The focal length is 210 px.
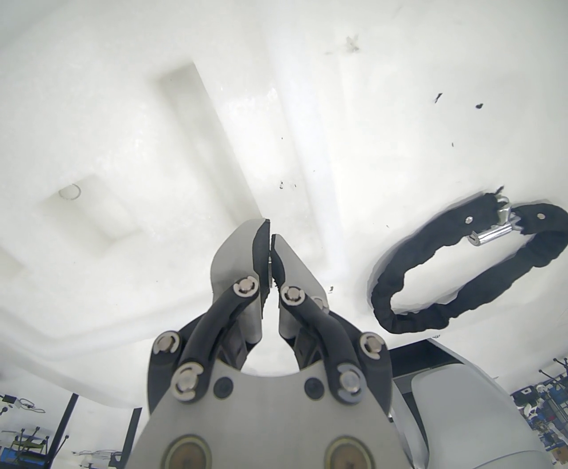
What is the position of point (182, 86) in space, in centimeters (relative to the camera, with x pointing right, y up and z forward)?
(-5.1, 8.7, 11.8)

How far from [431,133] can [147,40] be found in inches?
7.39

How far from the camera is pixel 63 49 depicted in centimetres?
9.9

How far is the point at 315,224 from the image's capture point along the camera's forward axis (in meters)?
0.184

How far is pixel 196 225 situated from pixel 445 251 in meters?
0.255

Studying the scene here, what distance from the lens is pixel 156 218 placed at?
0.166 m

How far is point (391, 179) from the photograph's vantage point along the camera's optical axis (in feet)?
0.540

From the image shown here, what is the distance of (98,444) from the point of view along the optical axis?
287.4 cm

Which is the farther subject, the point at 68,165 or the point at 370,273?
the point at 370,273

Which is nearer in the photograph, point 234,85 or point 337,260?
point 234,85

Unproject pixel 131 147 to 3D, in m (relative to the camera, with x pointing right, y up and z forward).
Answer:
(-0.091, 0.059, 0.134)

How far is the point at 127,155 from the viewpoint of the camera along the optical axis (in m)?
0.137

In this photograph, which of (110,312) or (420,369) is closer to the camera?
(110,312)

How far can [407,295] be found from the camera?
0.262 meters

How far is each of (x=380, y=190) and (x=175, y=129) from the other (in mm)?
157

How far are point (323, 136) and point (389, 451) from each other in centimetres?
15.3

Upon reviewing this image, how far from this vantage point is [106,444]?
9.461ft

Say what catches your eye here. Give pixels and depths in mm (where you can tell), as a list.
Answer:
- chain lock (443,316)
- key (270,267): 122 mm
- white foam tray (133,133): 129 mm
- small ring (70,192)
